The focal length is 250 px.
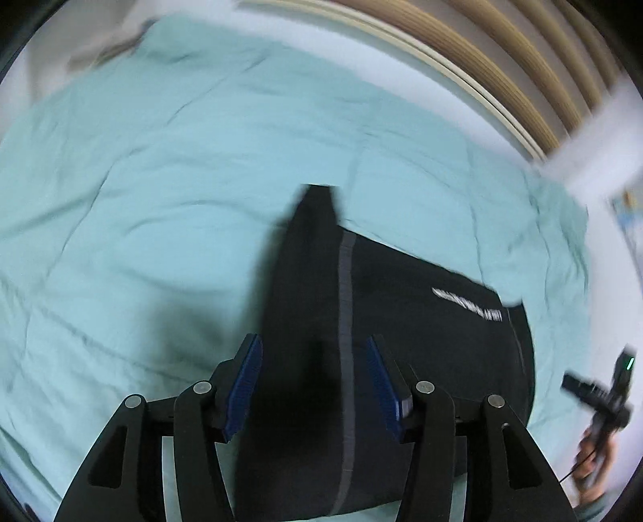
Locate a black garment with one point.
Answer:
(410, 345)

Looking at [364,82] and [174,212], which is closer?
[174,212]

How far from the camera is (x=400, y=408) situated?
0.067m

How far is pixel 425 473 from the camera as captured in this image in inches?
1.56

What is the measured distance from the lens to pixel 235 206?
0.324 m

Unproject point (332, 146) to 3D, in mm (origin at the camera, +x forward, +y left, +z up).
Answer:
(479, -30, 270)

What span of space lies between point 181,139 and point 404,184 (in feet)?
1.558

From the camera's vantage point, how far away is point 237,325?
0.827 ft

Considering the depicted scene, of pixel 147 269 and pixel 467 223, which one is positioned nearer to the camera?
pixel 147 269

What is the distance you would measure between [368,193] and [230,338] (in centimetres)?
36.6

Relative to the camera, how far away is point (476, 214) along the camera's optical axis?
23.49 inches

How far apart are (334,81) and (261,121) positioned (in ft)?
1.094

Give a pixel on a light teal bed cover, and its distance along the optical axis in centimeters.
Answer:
(160, 193), 28.8 centimeters

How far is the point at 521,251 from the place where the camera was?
1.891ft

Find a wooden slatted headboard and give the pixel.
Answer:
(502,52)

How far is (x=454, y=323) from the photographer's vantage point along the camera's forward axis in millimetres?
279

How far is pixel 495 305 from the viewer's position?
0.344 metres

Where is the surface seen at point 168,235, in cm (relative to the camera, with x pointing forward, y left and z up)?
(26.8, 18.8, 4.8)

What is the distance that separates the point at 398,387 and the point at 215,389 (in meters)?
0.061
